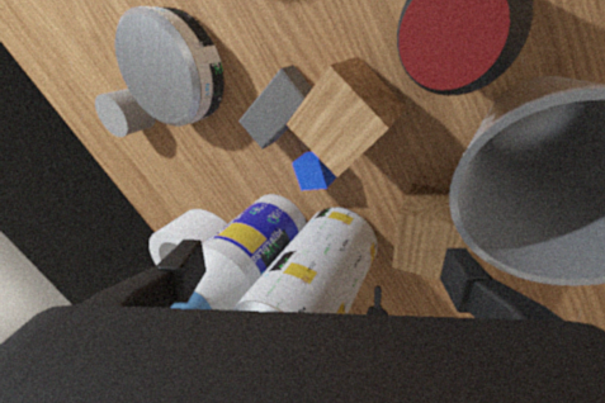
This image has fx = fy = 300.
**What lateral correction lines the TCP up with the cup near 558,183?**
For the cup near 558,183: 12.1 cm right.

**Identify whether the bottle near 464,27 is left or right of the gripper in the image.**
My answer: right.

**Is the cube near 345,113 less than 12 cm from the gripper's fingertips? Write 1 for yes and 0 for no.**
1

